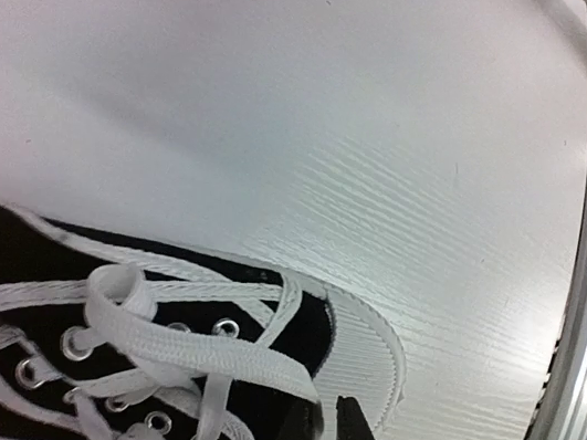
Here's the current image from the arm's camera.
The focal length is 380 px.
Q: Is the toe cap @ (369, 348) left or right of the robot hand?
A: Right.
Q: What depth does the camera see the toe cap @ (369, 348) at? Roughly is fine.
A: 5 inches.
